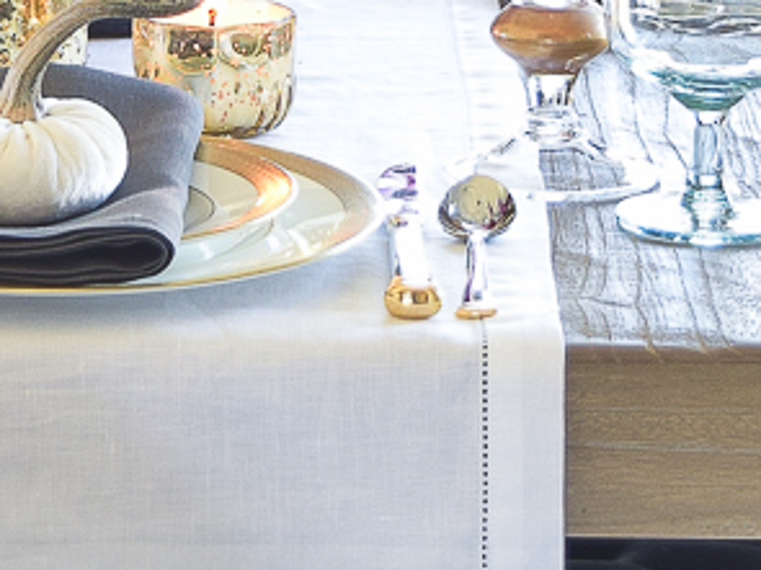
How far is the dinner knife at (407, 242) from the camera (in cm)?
103.4
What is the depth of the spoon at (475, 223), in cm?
110.1
